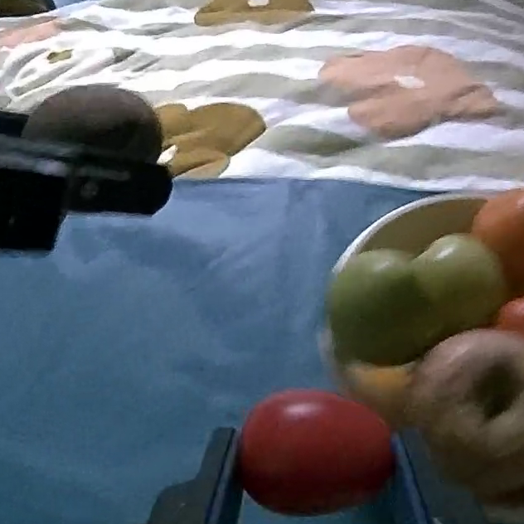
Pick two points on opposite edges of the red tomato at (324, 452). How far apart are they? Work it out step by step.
Real size: about 3.4 cm
Opposite edges: (238, 452), (392, 452)
Size in the image = 392 - 238 = 154 px
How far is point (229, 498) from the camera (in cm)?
9.5
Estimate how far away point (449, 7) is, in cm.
91.7
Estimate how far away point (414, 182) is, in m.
0.644
